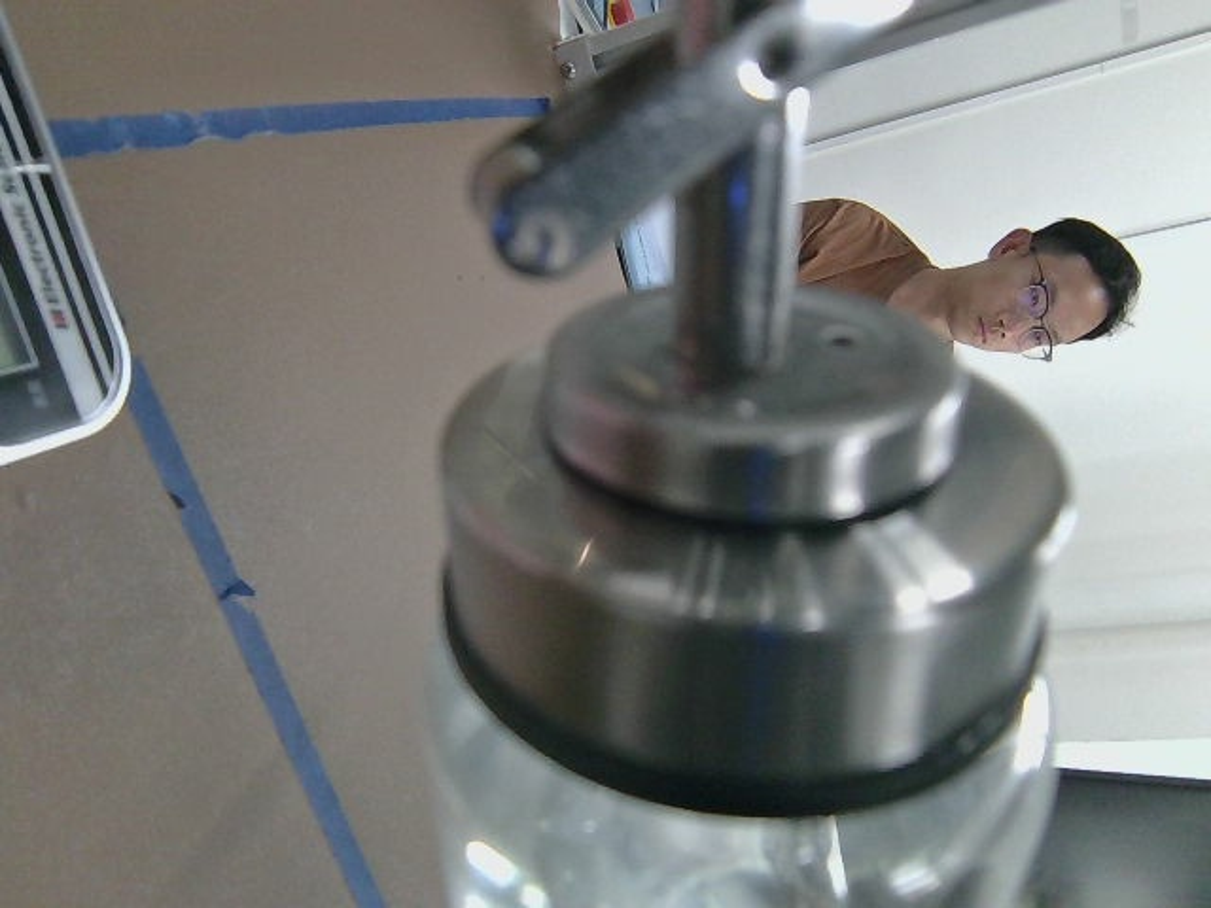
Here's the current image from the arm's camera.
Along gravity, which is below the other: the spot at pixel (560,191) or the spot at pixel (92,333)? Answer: the spot at pixel (92,333)
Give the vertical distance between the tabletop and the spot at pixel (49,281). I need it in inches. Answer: 0.8 in
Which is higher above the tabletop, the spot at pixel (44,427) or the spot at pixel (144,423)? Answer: the spot at pixel (44,427)
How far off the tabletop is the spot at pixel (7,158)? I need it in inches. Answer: 0.8 in
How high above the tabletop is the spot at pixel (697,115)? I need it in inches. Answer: 6.2 in
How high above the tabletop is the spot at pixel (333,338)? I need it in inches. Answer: 0.0 in
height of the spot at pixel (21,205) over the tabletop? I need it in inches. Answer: 0.8 in
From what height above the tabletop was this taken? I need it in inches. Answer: 7.9 in
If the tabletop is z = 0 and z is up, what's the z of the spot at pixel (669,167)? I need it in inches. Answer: 5.8 in
